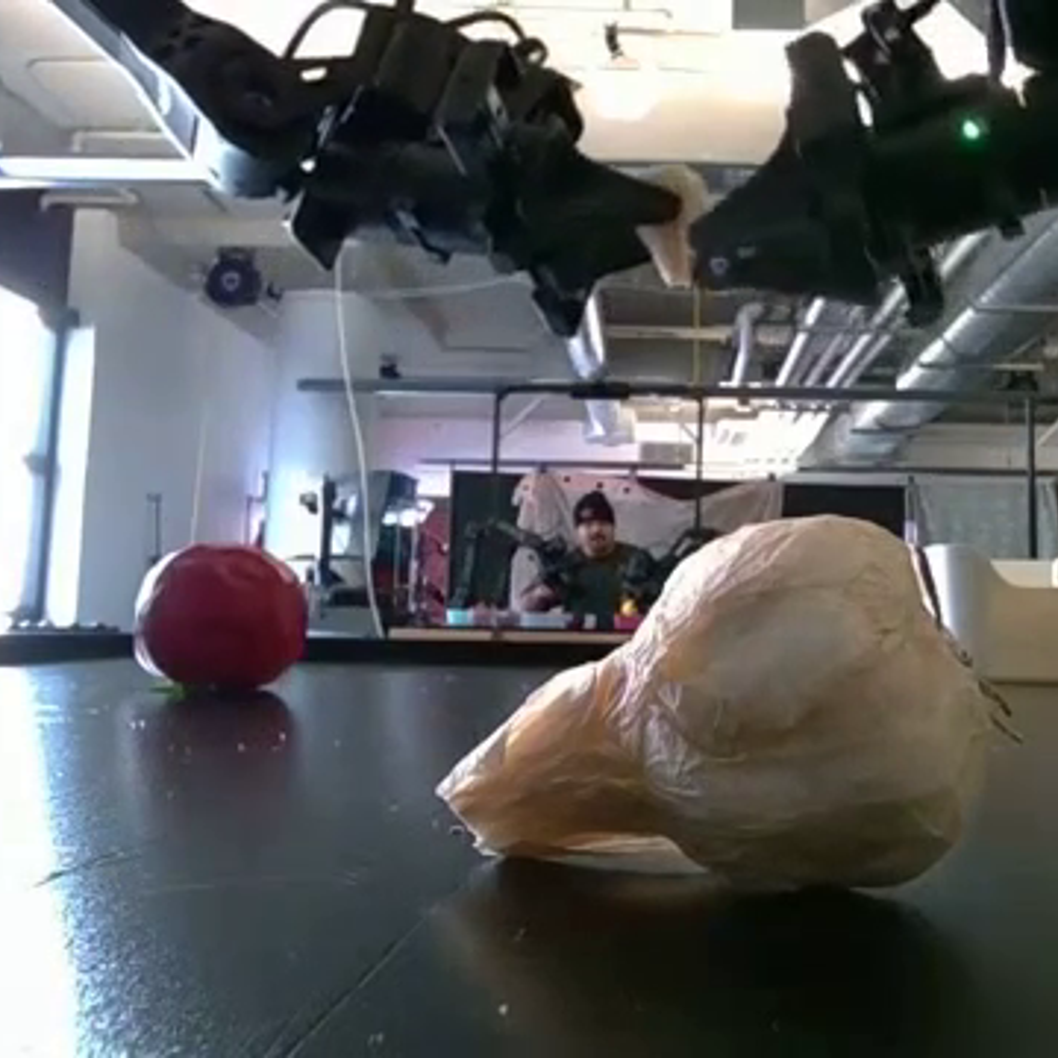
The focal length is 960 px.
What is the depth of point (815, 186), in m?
0.385
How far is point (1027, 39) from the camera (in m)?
0.422
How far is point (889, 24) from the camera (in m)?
0.418
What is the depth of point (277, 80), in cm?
48.9
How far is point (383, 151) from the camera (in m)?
0.517
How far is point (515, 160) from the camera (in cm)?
47.6
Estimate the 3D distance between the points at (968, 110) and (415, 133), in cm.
30.6
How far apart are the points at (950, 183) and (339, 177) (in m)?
0.320
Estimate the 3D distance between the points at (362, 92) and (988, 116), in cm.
33.6
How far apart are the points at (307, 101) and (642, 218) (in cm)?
18.5
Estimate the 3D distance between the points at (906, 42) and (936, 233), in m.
0.083
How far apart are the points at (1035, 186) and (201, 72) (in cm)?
40.5
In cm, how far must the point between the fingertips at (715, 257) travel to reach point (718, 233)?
3.2
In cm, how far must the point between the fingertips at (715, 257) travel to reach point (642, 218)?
4.2
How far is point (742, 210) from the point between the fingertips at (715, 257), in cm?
4.3
